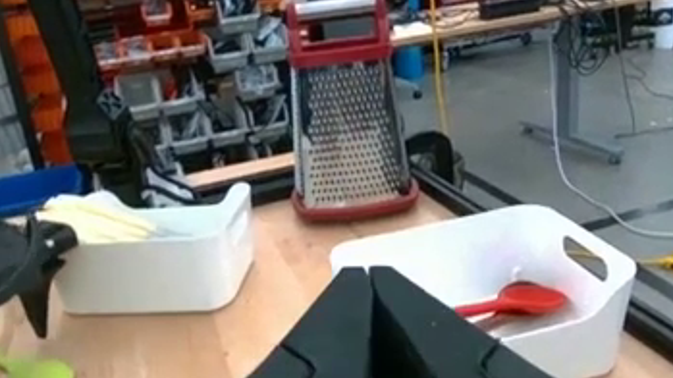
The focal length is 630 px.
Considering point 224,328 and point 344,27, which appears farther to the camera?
point 344,27

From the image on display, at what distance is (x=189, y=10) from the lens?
226.3 cm

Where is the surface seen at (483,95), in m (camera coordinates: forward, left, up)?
(4.303, -0.985, 0.634)

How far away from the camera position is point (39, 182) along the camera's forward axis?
2.357m

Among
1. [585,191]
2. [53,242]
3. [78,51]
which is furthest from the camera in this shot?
[585,191]

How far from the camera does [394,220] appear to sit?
2.425 feet

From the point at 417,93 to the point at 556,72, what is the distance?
1.141 m

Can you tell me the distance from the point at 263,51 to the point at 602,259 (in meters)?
1.949

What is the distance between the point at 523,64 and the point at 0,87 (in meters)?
3.812

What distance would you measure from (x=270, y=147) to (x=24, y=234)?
203.3 centimetres

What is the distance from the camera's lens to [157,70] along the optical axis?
2301mm

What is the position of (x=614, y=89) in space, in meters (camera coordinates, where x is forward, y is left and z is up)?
(4.064, -1.759, 0.632)

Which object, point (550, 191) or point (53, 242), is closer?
point (53, 242)

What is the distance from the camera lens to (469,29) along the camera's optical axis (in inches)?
100.29

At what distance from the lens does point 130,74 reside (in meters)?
2.286

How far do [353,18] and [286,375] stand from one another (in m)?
0.670

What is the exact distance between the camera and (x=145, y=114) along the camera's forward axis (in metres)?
2.261

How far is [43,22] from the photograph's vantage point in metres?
0.645

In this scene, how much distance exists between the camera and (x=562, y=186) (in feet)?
9.151

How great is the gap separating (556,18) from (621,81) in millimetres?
1754

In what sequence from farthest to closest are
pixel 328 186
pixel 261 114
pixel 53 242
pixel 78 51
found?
1. pixel 261 114
2. pixel 328 186
3. pixel 78 51
4. pixel 53 242

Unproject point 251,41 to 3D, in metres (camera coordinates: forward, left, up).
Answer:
(2.300, 0.318, 0.545)

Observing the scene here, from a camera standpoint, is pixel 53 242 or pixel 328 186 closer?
pixel 53 242
